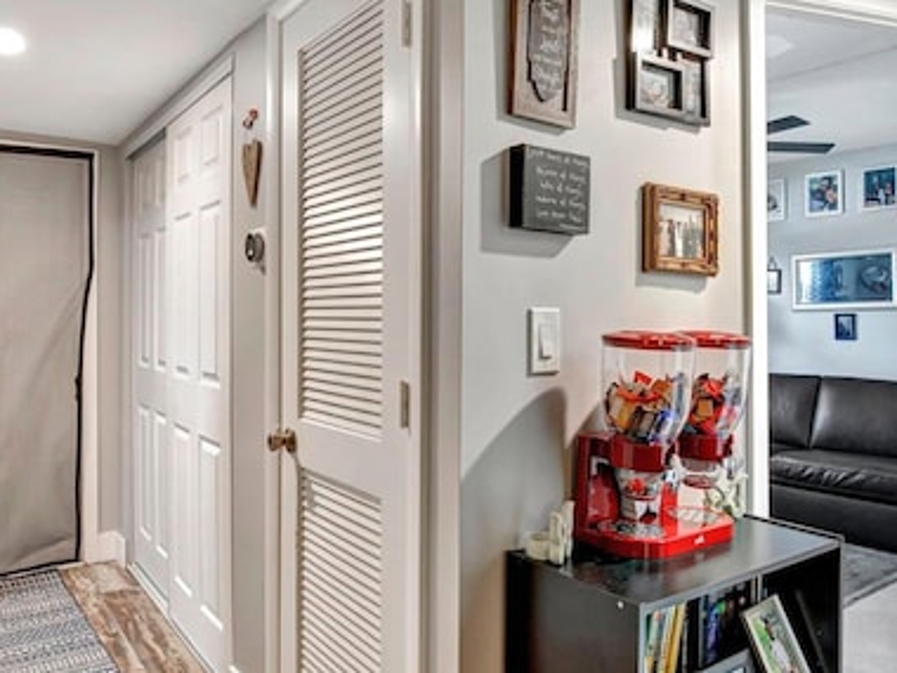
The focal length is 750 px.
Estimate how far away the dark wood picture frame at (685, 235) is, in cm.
183.0
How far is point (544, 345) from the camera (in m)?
1.582
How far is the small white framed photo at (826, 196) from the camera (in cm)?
523.0
